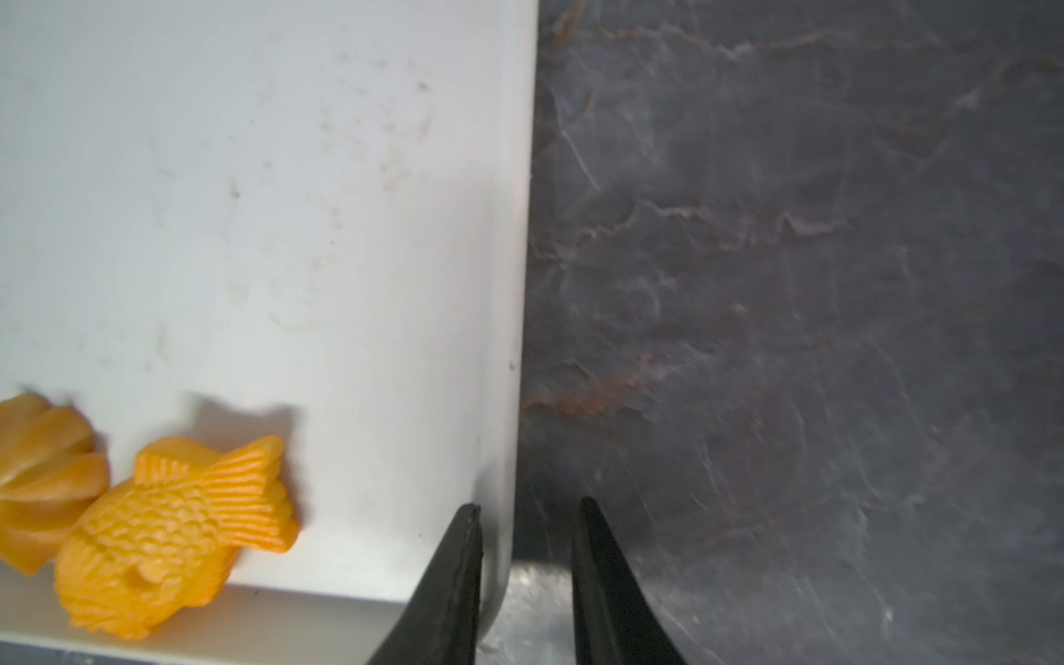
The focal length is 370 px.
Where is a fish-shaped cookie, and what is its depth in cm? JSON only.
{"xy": [149, 550], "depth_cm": 9.4}
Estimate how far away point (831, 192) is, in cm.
8.9
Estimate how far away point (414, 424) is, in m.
0.102
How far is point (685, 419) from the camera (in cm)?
9.5
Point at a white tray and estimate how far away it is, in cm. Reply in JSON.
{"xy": [264, 167], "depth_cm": 9.9}
